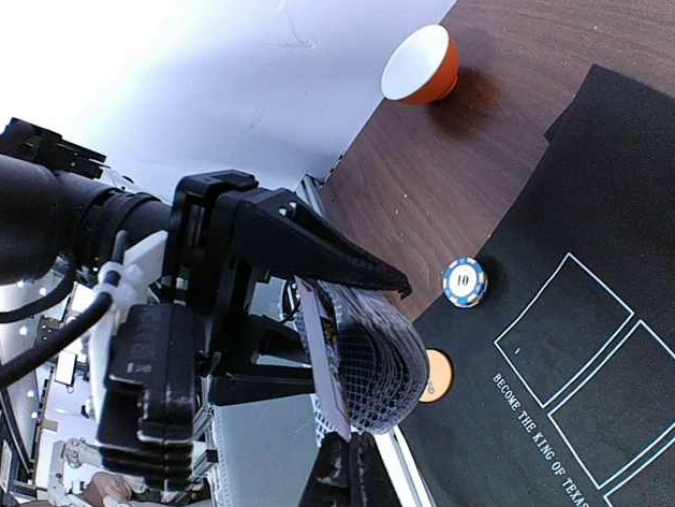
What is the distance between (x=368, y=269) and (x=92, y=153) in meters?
0.401

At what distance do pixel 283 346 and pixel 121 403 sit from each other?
13.0 centimetres

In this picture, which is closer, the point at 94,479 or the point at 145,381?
the point at 145,381

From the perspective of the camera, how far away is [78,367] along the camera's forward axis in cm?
264.9

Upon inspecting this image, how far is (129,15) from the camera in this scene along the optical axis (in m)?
0.418

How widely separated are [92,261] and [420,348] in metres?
0.150

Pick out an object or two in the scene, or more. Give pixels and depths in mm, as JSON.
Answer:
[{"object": "orange bowl", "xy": [420, 63], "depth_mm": 433}]

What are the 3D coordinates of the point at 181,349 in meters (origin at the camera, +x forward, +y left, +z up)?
(0.087, 0.041, -0.025)

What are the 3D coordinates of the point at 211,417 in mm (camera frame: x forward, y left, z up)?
(739, 287, -372)

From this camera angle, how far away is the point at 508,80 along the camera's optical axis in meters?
0.341

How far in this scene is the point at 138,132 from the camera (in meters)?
0.556

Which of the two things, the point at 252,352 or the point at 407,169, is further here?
the point at 407,169

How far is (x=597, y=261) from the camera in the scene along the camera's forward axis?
0.723ft

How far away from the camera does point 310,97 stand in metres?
0.589

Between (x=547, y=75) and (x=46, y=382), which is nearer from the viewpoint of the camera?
(x=547, y=75)

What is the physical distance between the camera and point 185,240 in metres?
0.137

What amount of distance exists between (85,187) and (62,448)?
39.01 inches

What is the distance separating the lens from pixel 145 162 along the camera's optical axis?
0.596 metres
